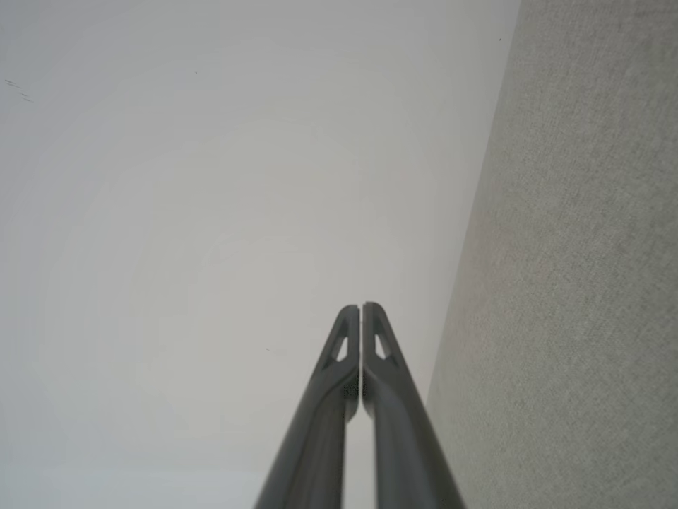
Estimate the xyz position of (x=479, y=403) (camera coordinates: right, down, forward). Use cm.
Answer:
(13.1, 13.9, 31.7)

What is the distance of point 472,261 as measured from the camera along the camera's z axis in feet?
1.18

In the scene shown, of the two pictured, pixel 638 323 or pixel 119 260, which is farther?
pixel 119 260

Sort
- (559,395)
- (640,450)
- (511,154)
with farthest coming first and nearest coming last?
(511,154) → (559,395) → (640,450)

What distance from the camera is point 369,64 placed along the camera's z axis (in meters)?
0.45

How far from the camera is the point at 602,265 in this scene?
168 mm

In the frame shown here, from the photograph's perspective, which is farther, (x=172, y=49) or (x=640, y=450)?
(x=172, y=49)

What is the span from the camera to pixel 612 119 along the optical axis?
0.16 meters

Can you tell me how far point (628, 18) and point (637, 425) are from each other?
19.0 cm

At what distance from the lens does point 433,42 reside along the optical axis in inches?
17.27

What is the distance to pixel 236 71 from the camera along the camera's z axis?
1.472ft

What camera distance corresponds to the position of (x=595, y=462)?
0.17 m

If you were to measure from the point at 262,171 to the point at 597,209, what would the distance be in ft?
1.36

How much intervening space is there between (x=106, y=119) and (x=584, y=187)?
0.54 m

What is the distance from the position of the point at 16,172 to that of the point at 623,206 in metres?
0.67

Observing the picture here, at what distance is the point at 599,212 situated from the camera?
0.17m

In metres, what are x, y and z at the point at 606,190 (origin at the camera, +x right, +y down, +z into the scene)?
(0.134, -0.032, 0.166)

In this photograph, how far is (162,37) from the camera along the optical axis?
0.43 meters

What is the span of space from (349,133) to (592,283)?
37.4 centimetres

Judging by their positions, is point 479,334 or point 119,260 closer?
point 479,334

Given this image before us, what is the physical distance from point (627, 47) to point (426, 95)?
0.33 m

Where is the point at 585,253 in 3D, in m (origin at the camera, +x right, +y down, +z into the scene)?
(0.133, 0.000, 0.180)

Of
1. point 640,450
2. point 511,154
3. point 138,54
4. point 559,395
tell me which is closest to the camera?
point 640,450
